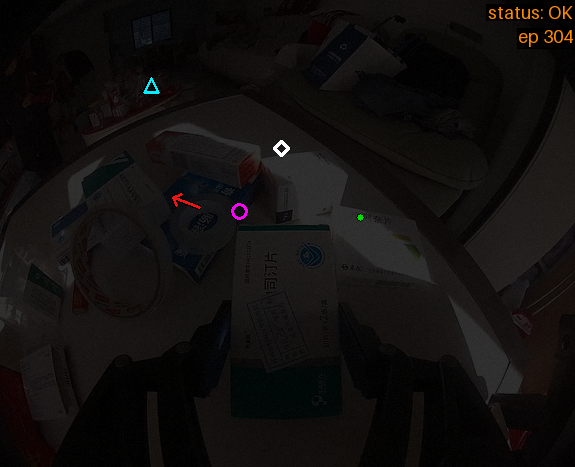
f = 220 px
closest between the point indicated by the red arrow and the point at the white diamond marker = the point indicated by the red arrow
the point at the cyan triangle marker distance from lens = 0.936 m
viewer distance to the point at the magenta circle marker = 0.196 m
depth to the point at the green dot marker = 0.213 m
